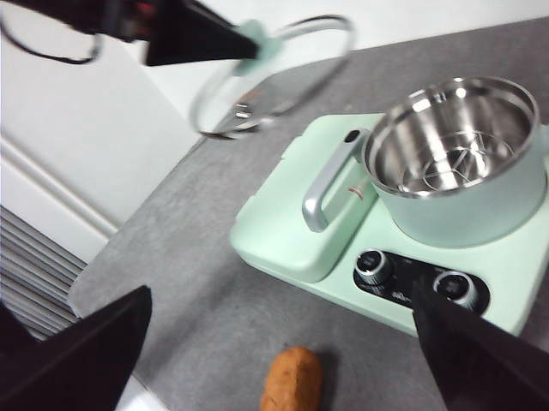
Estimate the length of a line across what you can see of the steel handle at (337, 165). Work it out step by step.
True size ≈ 12.9 cm
Edge pixels: (308, 226), (355, 129)
Size in pixels = √((355 - 308)² + (226 - 129)²) = 108 px
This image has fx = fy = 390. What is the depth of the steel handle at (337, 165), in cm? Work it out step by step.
Depth = focal length × true size / size in pixels = 390 × 12.9 / 108 = 46.6 cm
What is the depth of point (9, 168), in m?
1.280
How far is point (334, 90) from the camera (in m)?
0.811
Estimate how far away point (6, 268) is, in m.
1.305
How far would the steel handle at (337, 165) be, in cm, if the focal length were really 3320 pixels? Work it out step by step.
Depth = focal length × true size / size in pixels = 3320 × 12.9 / 108 = 396.6 cm
